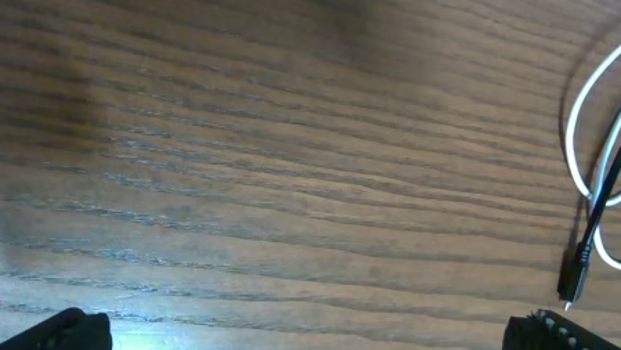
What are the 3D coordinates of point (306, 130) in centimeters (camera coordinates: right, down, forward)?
(-0.2, -1.5, 15.8)

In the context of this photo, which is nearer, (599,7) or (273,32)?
(273,32)

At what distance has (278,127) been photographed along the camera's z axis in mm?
154

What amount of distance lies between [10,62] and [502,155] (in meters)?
0.185

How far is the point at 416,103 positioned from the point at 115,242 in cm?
11.9

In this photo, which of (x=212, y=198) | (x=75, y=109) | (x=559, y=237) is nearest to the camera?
(x=75, y=109)

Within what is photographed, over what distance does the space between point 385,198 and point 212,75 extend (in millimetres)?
81

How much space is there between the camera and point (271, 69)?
14.9 centimetres

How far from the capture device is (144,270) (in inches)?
5.63

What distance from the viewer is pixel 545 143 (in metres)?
0.209

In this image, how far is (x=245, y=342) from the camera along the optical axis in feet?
0.532

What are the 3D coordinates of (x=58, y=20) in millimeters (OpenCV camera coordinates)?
(-69, -42, 122)

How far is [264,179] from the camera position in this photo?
0.155m

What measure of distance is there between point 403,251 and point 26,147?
0.138 m

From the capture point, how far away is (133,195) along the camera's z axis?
138mm

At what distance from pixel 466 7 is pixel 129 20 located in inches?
4.95

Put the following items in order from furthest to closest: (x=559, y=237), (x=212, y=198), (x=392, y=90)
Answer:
(x=559, y=237) > (x=392, y=90) > (x=212, y=198)

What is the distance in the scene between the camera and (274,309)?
0.165m

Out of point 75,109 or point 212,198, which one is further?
point 212,198

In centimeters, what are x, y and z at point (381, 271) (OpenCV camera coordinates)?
(2.8, 3.9, 18.2)

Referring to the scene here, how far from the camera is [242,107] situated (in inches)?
5.80

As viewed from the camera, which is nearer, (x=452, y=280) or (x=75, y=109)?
(x=75, y=109)

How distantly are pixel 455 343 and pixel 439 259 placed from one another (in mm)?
45
